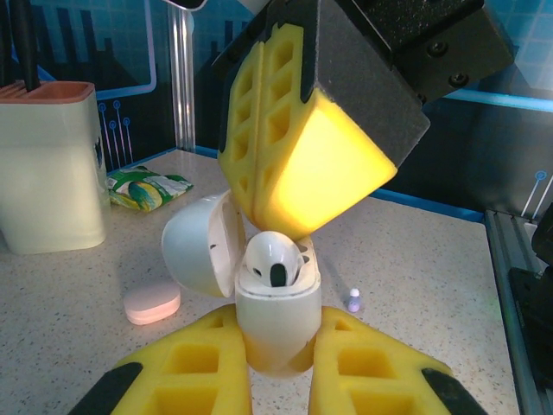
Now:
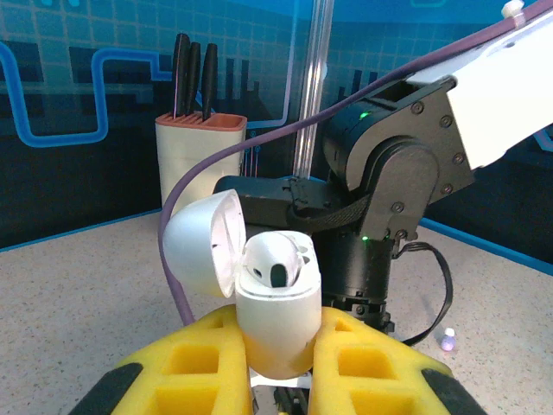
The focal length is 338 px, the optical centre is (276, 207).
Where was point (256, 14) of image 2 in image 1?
out of view
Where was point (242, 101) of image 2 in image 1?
[92, 64]
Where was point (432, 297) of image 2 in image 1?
[334, 257]
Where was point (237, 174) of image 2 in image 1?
[93, 156]
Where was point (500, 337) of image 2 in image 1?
[399, 284]
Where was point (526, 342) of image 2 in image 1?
[421, 283]
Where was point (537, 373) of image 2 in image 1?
[432, 311]
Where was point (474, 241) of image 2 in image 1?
hidden
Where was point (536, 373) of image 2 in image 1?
[431, 311]
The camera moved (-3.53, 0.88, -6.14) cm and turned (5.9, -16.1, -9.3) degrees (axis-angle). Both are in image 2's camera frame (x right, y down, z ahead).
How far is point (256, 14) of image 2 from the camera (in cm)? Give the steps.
Same point in image 1: out of view, so can't triangulate
Depth ≈ 73.5 cm
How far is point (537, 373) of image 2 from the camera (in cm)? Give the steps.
Same point in image 1: (432, 311)
Lens distortion: small
Without the rotation = (432, 311) rotated by (-5.9, 16.1, 9.3) degrees = (551, 415)
Disparity in y = 415 − 373 = 42 px
Pixels from centre = 415 − 207 = 208 px
Depth = (focal length × move down − pixels from centre × move ahead) / disparity = (338 × 0.88 − 208 × (-6.14)) / 42 = (297.44 − (-1277.12)) / 42 = 1574.56 / 42 = 37.5 cm
